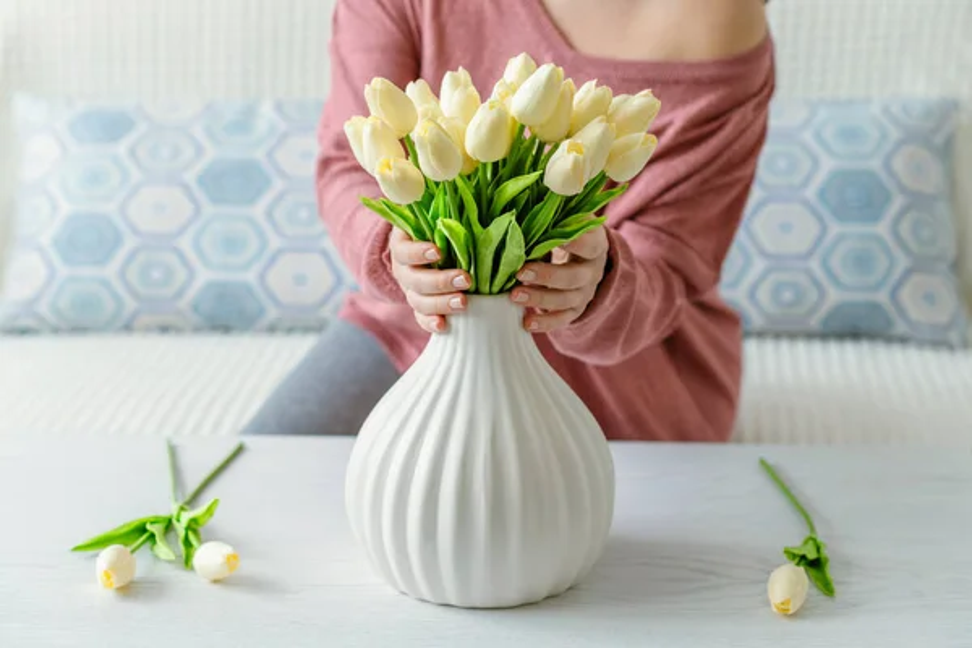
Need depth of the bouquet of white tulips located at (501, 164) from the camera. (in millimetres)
1445 mm
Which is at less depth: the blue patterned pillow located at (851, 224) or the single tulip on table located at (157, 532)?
the single tulip on table
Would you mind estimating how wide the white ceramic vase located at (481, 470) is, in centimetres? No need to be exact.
20 cm
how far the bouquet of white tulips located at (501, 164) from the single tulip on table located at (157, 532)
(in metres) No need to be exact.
0.43 m
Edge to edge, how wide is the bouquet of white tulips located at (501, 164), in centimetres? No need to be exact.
21 cm
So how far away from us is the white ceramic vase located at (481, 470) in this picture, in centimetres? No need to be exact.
145 cm
